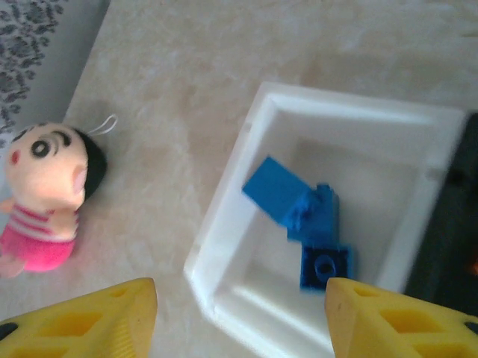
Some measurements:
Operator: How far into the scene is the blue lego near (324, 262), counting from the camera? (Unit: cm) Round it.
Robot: Approximately 19 centimeters.
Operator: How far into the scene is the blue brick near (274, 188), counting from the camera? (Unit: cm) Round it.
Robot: Approximately 20 centimeters.
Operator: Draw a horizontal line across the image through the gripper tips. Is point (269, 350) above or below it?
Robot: Below.
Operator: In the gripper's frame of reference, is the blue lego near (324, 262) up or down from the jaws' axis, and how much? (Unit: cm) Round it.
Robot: 6 centimeters down.
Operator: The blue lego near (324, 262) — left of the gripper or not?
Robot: No.
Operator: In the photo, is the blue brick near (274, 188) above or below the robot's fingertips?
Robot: Above.
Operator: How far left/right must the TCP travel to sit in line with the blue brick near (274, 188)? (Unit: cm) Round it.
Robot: 2 centimeters to the right.
